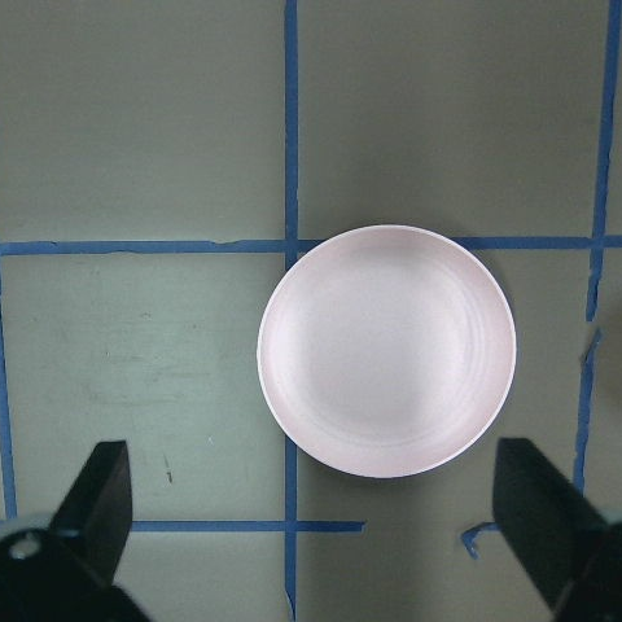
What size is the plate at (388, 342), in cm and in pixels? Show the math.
True size ≈ 19.4 cm
Edge pixels: (257, 351), (515, 351)
Apparent size = 515 − 257 = 258 px
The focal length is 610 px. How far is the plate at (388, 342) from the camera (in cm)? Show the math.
Depth = focal length × true size / apparent size = 610 × 19.4 / 258 = 45.9 cm
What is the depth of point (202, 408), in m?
0.495
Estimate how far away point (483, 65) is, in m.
0.448
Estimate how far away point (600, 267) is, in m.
0.470
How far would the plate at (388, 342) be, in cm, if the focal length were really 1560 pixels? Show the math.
Depth = focal length × true size / apparent size = 1560 × 19.4 / 258 = 117.3 cm
